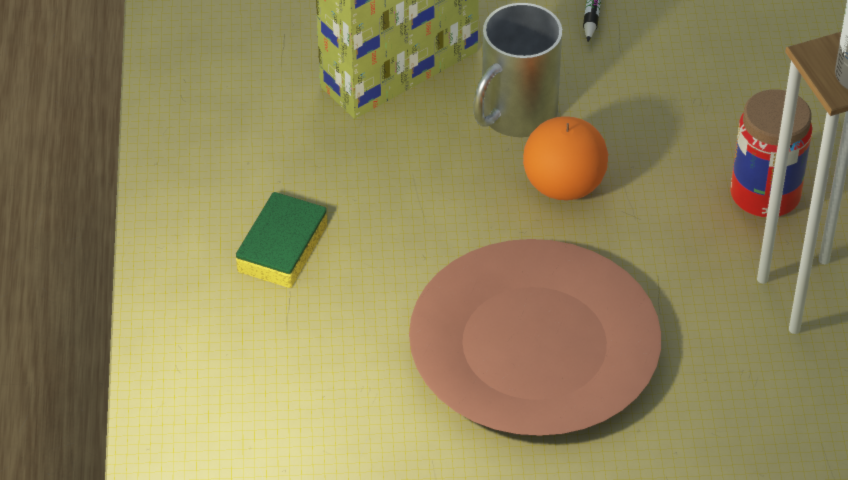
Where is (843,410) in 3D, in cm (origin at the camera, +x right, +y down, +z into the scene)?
(38.9, 15.8, 223.5)

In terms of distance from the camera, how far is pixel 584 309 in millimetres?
2310

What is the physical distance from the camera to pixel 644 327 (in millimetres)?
2282

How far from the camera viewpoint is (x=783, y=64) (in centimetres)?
253.4

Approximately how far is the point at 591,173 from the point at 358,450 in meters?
0.375

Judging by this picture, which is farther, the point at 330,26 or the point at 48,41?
the point at 48,41

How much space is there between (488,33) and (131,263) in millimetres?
426

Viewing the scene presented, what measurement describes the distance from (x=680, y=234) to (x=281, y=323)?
40.5cm

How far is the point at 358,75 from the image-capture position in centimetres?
244.0

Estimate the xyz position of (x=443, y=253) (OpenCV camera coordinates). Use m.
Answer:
(0.019, 0.013, 2.363)

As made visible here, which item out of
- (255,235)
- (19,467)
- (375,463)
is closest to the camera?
(375,463)

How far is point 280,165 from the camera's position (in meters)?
2.441

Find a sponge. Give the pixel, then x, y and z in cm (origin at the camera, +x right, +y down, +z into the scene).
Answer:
(281,239), at (-13.8, 0.0, 233.9)

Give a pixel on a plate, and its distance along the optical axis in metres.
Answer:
(535, 337), 2.288 metres

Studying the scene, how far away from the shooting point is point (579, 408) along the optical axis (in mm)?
2222

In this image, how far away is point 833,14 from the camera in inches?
101.73

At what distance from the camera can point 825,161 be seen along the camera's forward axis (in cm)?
211.4

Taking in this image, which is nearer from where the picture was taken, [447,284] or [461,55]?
[447,284]

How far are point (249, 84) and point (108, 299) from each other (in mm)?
858
